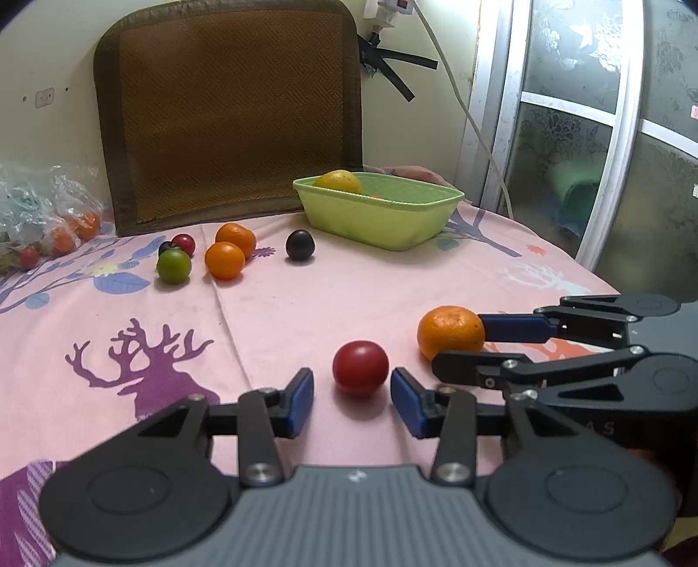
I need to know whether the dark plum at (300, 246) is narrow enough for fingers that open to 10 millimeters. Is it?
No.
in the image, relative to the green plum at (173, 266), is the yellow citrus at (338, 181) left or right?
right
If someone dragged the yellow citrus at (338, 181) to the red plum at (360, 367), would that drag bring the object closer to the camera or farther from it?
closer
The dark plum at (300, 246) is where the green plum at (173, 266) has to end up. Which way does it move, left or right?
right
